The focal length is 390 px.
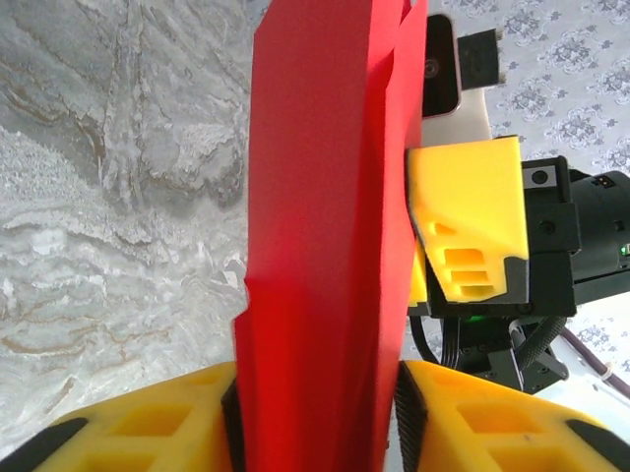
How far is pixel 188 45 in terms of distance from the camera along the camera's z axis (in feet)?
1.407

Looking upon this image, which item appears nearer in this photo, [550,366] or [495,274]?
[495,274]

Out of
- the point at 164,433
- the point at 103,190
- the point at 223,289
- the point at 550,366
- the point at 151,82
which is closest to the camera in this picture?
the point at 164,433

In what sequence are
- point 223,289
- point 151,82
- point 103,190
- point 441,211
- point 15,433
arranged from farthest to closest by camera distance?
point 223,289, point 151,82, point 103,190, point 15,433, point 441,211

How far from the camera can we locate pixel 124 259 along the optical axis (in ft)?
0.962

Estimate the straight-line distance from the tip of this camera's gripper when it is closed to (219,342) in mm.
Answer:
344

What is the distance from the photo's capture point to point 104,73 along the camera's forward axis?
0.977 ft

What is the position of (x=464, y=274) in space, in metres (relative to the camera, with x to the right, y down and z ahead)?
(0.044, 0.012, 0.117)

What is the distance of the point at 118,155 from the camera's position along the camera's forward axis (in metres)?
0.302

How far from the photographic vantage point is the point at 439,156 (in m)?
0.092

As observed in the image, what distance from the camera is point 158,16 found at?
1.248 ft

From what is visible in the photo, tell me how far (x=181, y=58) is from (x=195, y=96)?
0.041m

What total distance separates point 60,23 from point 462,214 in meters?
0.308

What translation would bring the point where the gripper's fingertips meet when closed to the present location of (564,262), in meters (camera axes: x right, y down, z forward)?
(0.090, -0.025, 0.050)

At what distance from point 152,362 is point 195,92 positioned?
289 millimetres

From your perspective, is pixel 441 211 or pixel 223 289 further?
pixel 223 289

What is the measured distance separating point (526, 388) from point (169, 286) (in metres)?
0.291

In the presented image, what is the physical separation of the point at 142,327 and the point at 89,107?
0.558 ft

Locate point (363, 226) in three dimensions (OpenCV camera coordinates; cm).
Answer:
(0.8, -0.2, 7.3)

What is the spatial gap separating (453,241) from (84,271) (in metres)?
0.248

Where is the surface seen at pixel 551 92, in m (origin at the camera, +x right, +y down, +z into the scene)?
(0.404, -0.251, 0.666)

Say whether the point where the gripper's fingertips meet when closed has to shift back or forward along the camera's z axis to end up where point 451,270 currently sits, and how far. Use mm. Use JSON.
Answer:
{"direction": "forward", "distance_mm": 21}

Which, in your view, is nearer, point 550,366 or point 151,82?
point 550,366

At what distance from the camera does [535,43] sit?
66.6cm

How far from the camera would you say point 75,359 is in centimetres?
24.1

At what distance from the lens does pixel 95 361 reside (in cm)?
25.6

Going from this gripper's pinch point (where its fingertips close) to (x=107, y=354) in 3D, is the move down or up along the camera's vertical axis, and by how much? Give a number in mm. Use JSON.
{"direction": "down", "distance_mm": 47}
